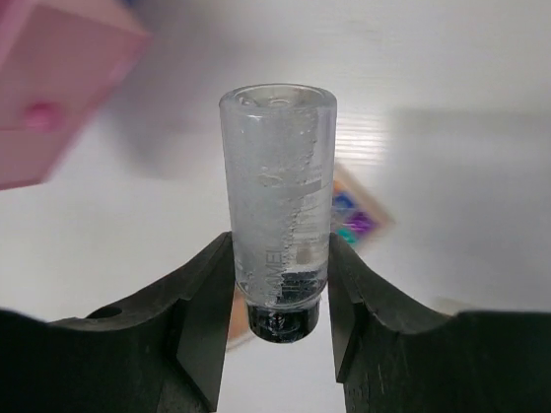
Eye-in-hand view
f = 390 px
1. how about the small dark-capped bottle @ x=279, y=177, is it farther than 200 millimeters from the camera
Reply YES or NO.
NO
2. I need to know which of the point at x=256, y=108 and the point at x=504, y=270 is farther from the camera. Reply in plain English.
The point at x=504, y=270, it's more distant.
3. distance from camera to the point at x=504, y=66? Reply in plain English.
Close to 231 millimeters.
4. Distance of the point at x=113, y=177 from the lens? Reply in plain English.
369 millimeters.
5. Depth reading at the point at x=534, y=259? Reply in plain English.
The depth is 242 millimeters.
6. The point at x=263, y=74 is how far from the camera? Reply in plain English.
I'd estimate 295 millimeters.
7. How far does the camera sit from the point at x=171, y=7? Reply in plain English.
Maybe 318 millimeters.
